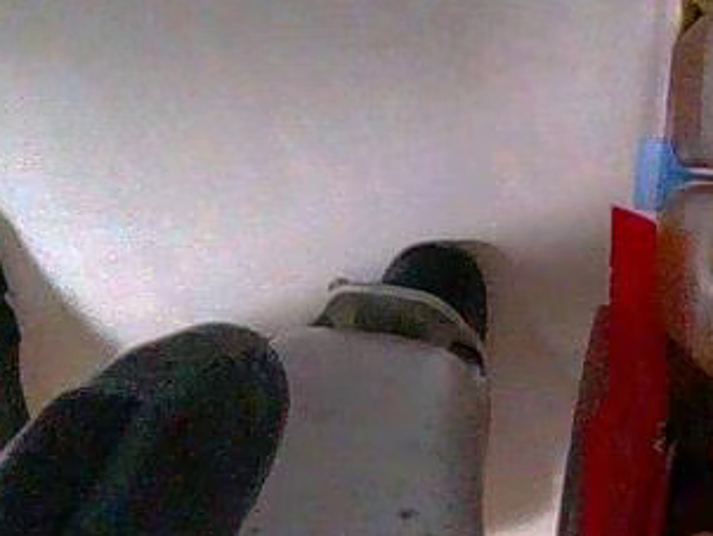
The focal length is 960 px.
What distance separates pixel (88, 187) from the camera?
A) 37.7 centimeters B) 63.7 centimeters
B)
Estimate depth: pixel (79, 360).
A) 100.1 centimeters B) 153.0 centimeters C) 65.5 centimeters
C)
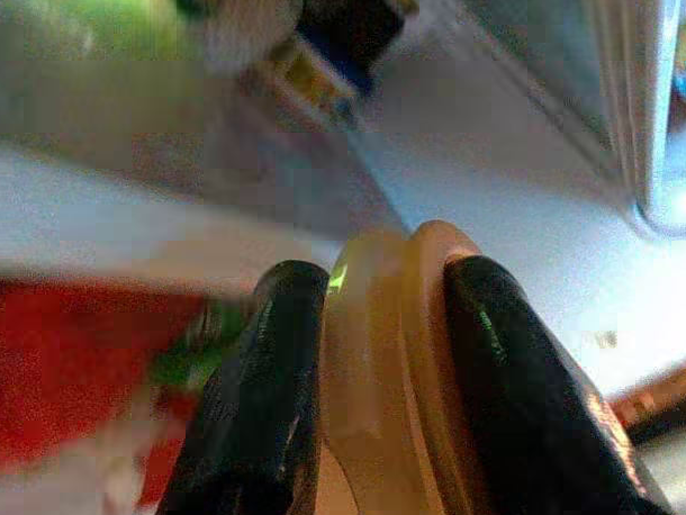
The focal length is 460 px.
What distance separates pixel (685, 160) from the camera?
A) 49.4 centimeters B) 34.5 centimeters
B)
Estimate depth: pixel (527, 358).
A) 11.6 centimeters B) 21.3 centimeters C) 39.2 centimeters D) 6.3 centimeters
D)
